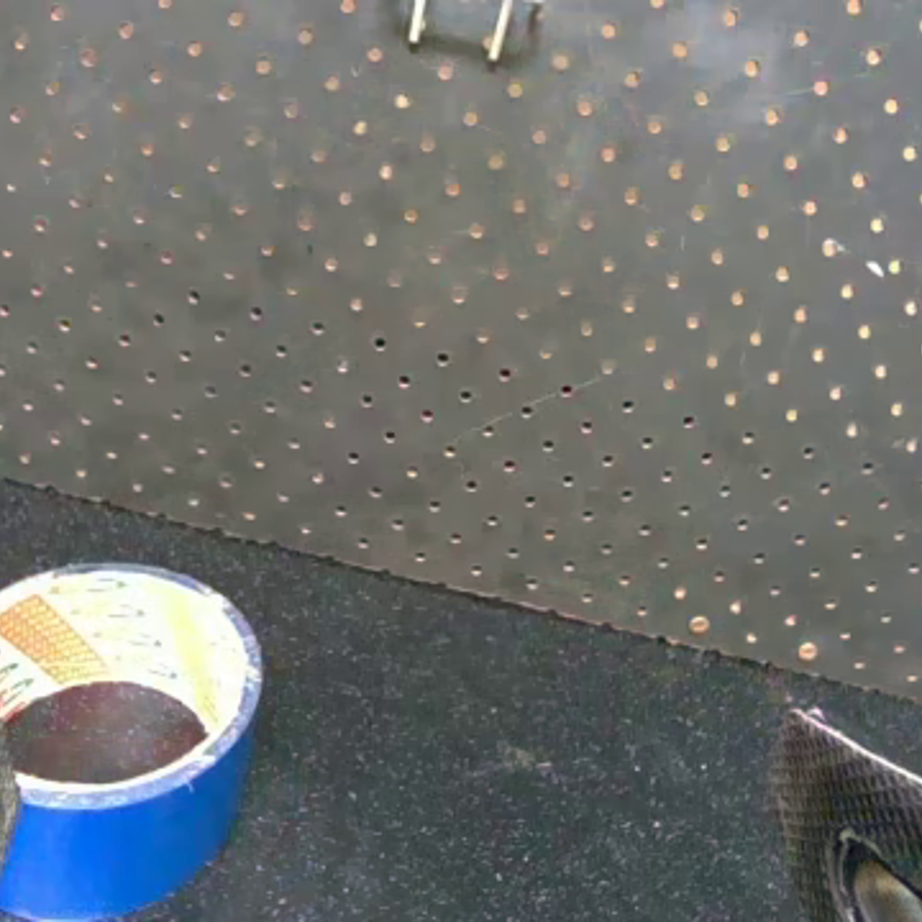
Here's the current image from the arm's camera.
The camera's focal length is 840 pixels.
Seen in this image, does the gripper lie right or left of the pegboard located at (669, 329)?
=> left
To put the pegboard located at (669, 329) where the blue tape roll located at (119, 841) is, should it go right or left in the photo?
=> left
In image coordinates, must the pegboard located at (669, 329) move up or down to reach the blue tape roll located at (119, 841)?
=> down
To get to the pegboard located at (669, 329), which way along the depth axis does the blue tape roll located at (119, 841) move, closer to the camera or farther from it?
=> farther
